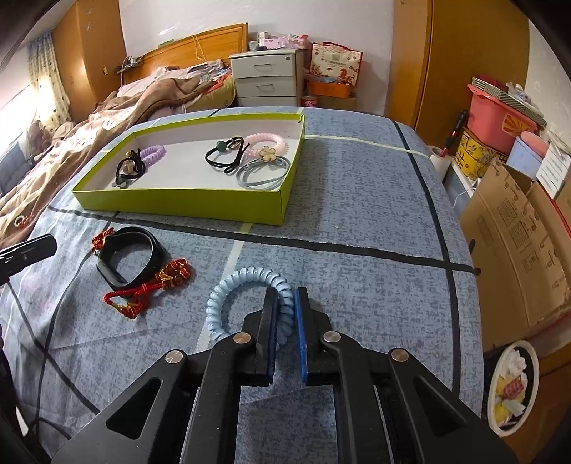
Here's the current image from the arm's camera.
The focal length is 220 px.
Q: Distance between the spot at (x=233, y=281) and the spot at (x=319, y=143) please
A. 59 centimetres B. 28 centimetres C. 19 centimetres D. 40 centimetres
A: C. 19 centimetres
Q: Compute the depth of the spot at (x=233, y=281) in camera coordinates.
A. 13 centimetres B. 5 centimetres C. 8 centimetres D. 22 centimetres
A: A. 13 centimetres
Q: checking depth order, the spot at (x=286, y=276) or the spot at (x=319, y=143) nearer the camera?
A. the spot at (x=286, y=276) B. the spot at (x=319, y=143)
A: A. the spot at (x=286, y=276)
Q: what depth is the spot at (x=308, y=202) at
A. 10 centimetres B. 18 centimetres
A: B. 18 centimetres
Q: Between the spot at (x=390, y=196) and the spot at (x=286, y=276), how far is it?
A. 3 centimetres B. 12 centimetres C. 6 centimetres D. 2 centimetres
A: B. 12 centimetres
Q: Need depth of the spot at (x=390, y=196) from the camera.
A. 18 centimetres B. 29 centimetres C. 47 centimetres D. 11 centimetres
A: A. 18 centimetres
